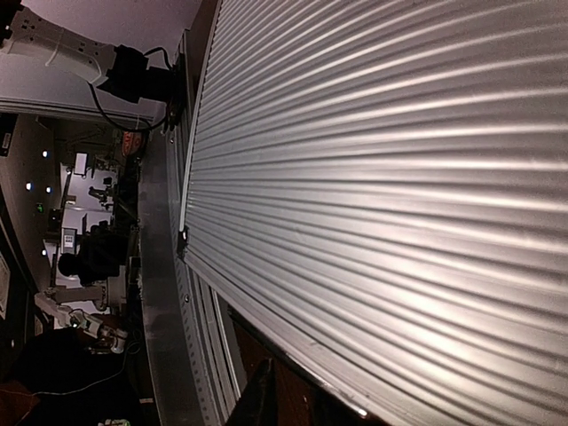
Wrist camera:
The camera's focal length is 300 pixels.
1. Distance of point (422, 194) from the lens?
I'd say 8.6 centimeters.
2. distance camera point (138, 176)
Around 92.5 centimeters.
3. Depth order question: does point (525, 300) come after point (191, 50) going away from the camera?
nope
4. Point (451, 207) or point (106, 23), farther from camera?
My answer is point (106, 23).
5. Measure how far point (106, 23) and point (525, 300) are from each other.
About 81.3 centimeters apart.
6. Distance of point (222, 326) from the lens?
The depth is 25.7 centimeters.
